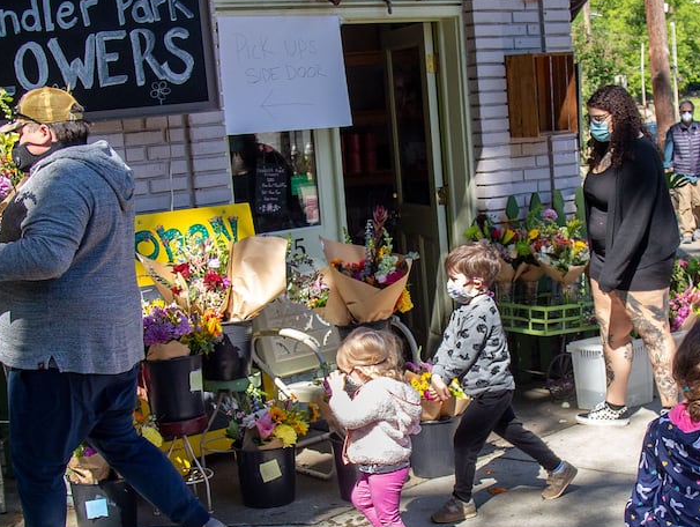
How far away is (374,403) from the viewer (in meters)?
5.14

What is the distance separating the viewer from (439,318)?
8.59 metres

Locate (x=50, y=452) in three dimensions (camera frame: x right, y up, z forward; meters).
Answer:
(-1.11, -0.70, 5.07)

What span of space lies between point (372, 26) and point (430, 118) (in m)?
0.93

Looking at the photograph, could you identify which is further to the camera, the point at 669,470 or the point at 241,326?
the point at 241,326

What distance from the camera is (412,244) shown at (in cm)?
920

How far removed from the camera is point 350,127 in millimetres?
9156

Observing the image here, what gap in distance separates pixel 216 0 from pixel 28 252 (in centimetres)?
297

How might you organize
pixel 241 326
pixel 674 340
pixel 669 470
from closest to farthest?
1. pixel 669 470
2. pixel 241 326
3. pixel 674 340

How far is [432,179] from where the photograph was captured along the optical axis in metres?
8.71

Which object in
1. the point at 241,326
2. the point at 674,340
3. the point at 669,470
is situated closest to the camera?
the point at 669,470

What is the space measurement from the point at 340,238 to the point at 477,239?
83 cm

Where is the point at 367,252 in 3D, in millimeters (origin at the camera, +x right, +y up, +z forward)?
(91, 53, 6798)

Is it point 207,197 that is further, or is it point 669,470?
point 207,197

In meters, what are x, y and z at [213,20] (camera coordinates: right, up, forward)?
(-0.67, 1.20, 6.93)

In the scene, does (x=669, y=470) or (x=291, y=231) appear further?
(x=291, y=231)

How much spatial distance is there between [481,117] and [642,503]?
187 inches

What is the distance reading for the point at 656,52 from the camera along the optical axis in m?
23.3

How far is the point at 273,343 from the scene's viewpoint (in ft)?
26.0

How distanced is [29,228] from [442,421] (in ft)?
8.20

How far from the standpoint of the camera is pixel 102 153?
203 inches

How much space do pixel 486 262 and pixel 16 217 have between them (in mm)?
1918

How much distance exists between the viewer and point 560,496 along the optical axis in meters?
6.15
